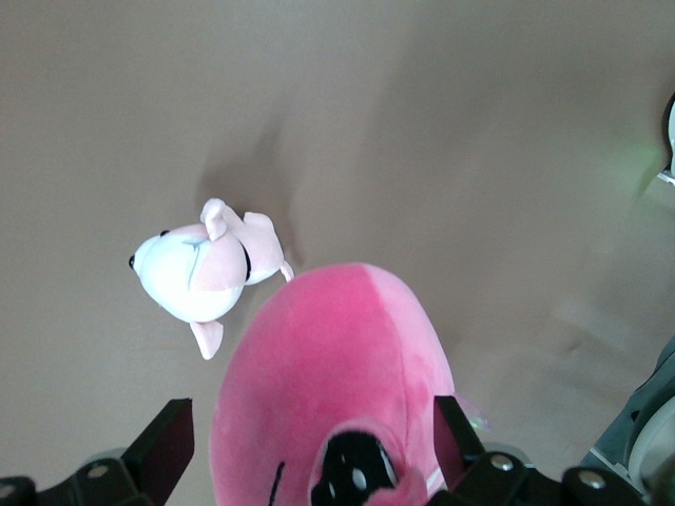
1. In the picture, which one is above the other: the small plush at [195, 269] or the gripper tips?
the small plush at [195, 269]
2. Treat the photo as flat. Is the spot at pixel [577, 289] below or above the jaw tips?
above
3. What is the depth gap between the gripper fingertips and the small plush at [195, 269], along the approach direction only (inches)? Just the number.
9.3
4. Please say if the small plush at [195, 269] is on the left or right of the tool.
left
